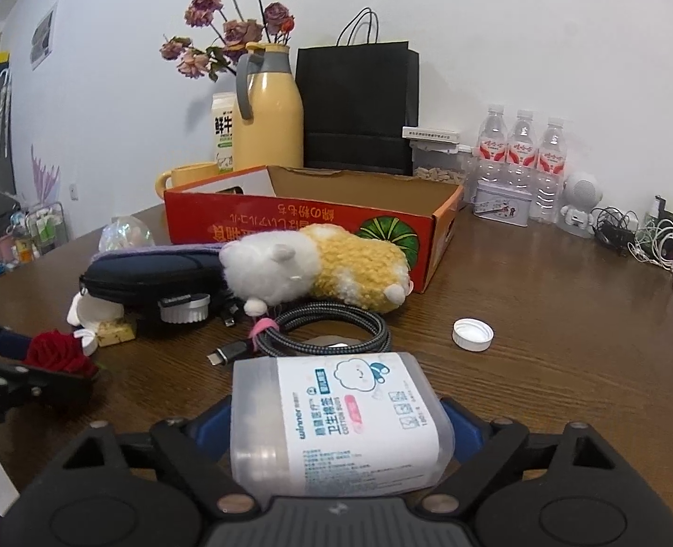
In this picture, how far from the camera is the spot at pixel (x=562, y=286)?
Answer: 13.4 inches
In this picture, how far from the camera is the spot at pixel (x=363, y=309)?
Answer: 9.7 inches
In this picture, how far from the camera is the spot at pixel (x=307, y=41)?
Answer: 28.6 inches
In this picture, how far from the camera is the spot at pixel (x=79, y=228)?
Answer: 56.7 inches
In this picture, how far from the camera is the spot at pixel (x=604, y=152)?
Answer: 21.6 inches
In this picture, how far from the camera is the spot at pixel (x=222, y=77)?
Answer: 33.7 inches
